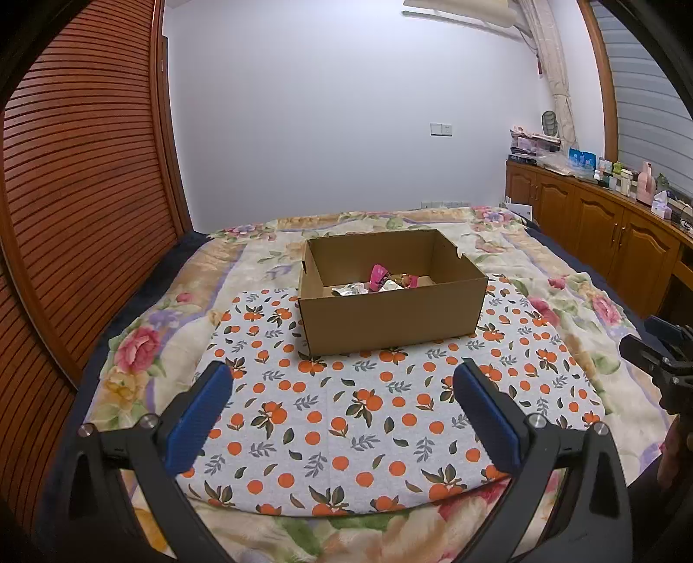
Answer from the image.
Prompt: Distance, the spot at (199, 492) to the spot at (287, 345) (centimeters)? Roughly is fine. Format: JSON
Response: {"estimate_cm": 31}

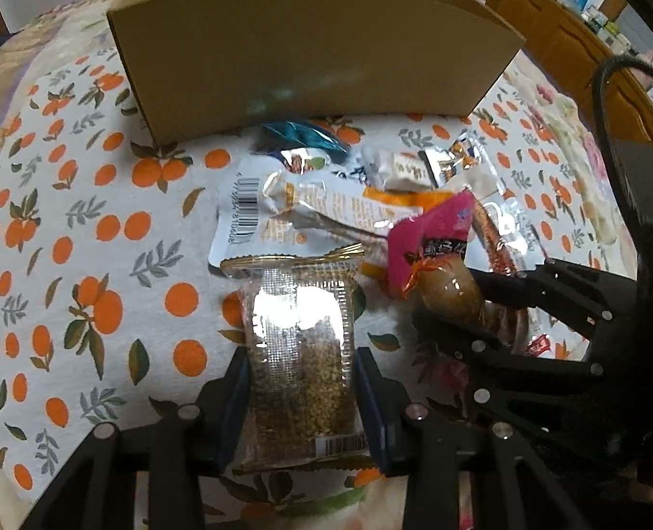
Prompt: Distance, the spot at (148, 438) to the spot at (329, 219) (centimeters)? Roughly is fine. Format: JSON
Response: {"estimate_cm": 14}

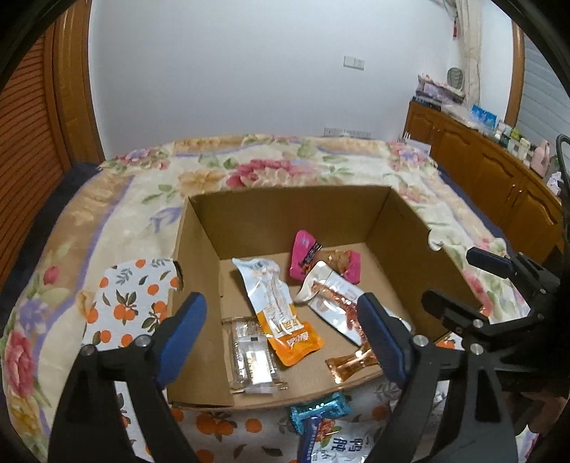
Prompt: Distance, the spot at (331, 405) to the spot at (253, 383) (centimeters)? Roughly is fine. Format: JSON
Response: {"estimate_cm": 9}

